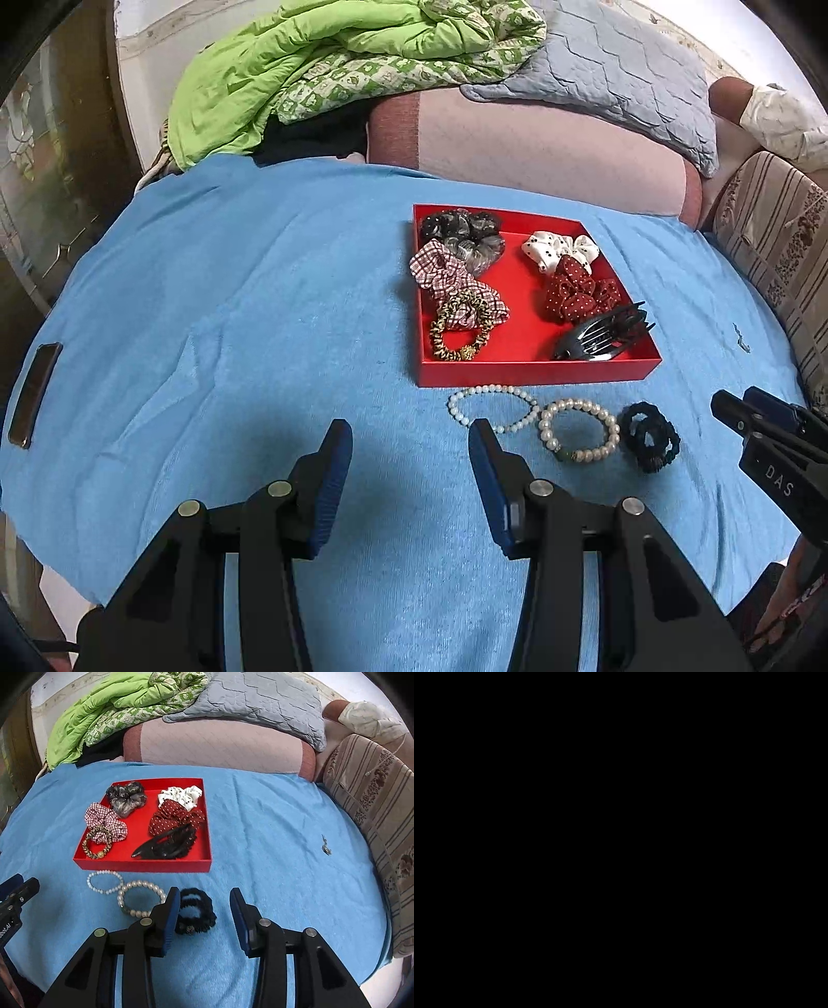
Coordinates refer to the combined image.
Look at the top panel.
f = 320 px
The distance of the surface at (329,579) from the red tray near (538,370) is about twenty-one centimetres.
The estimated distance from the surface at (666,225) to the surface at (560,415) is sixty centimetres.
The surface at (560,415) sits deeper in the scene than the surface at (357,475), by three centimetres.
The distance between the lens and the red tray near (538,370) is twenty-four centimetres.
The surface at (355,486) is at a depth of twenty centimetres.
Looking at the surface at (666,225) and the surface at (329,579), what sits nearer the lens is the surface at (329,579).
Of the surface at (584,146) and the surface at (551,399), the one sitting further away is the surface at (584,146).
